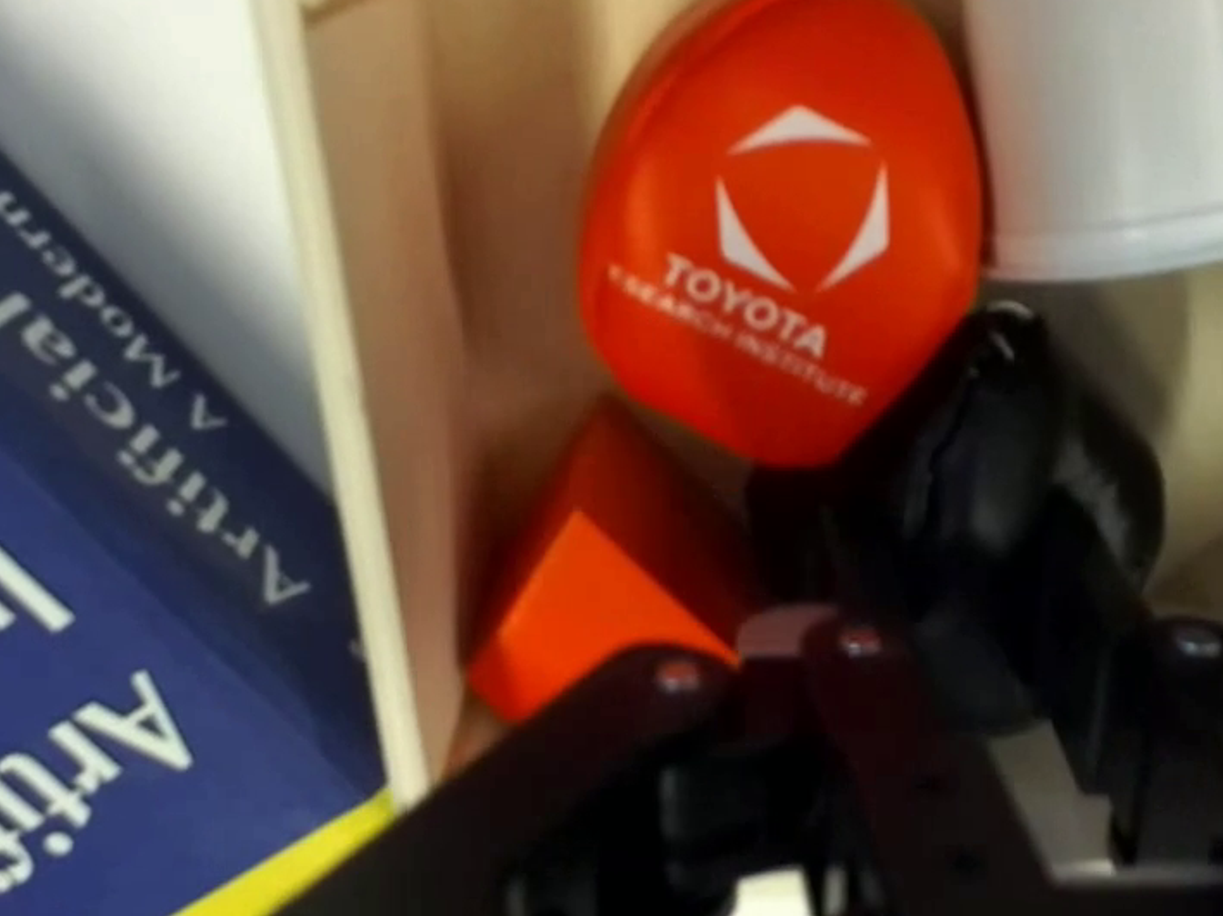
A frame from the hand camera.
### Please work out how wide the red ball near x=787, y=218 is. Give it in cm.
5.2 cm

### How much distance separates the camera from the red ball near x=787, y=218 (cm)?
15.6 cm

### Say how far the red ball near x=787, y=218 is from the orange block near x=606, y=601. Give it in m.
0.054 m

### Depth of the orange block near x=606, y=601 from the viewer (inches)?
6.4 in

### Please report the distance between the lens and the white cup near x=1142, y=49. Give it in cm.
14.8 cm

